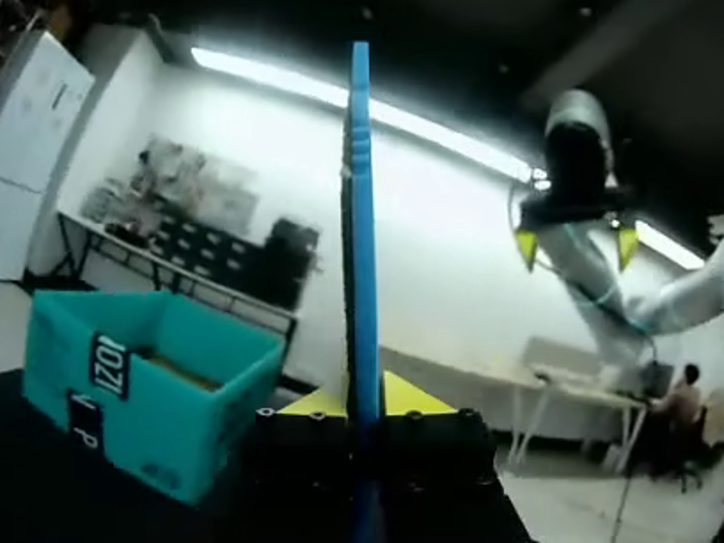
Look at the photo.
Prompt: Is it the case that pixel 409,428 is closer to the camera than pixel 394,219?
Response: yes

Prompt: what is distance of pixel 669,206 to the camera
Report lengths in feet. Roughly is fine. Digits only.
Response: 10

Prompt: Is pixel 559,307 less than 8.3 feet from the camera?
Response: no

